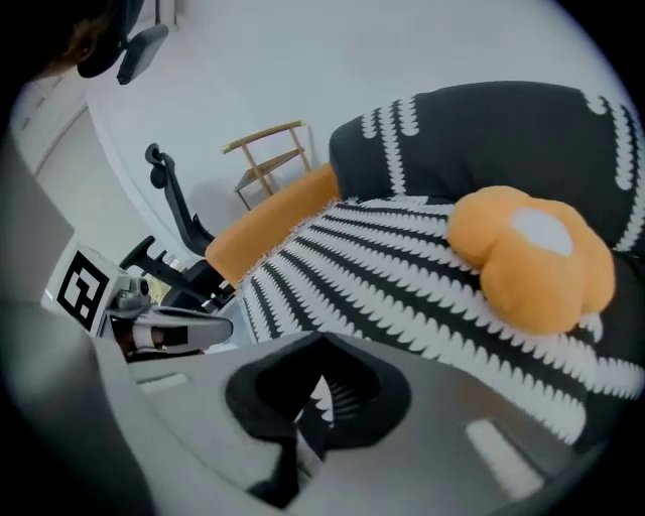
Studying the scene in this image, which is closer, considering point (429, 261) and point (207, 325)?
point (207, 325)

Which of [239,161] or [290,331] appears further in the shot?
[239,161]

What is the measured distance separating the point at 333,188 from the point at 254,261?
0.377m

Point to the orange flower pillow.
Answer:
(529, 256)

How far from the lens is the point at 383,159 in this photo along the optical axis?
389mm

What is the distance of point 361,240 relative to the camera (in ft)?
1.117

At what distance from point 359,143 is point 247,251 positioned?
1.595 feet

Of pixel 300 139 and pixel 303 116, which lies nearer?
pixel 303 116

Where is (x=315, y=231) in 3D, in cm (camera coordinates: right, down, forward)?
(-1.6, -8.2, 46.9)

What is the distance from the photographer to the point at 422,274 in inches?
8.17

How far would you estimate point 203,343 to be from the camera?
0.116m

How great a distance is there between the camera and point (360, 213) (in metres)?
0.448

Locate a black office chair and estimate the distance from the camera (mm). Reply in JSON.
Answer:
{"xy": [182, 213], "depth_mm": 525}

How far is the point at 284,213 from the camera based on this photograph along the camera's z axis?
47.1 centimetres

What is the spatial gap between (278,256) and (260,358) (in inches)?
16.12

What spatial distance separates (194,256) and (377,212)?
4.228 ft

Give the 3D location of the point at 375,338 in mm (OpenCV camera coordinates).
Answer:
(72, 106, 184)

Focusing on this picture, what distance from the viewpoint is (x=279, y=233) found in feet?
1.564

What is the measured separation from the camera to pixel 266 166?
0.571 meters
